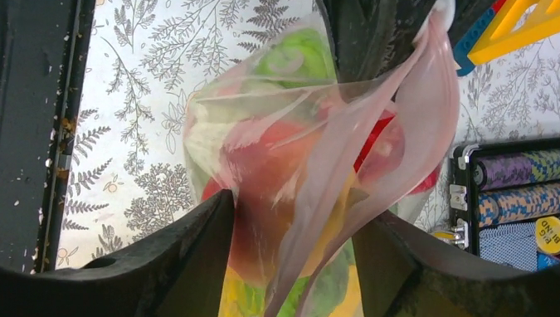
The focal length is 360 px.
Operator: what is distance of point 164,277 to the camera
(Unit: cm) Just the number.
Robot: 7.4
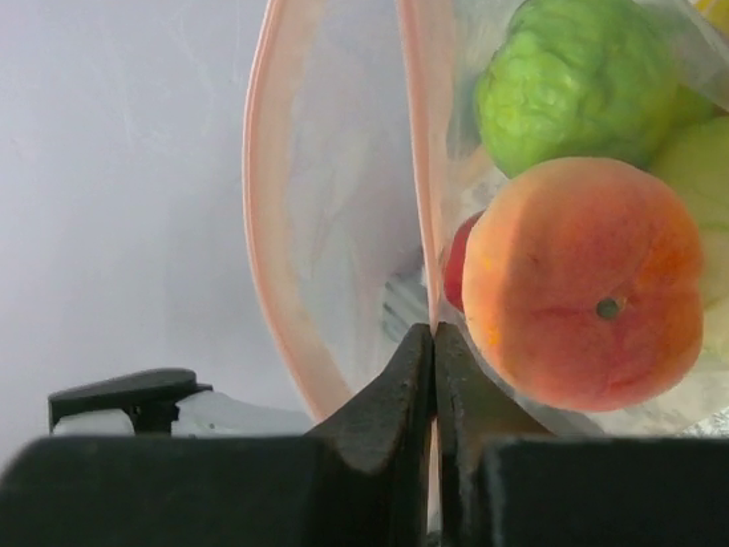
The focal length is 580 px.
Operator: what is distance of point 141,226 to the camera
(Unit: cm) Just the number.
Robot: 64.8
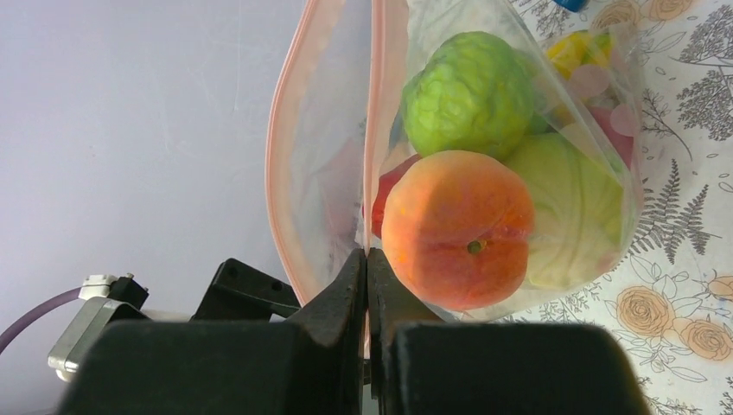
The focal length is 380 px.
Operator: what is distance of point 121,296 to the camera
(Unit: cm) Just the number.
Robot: 22.5
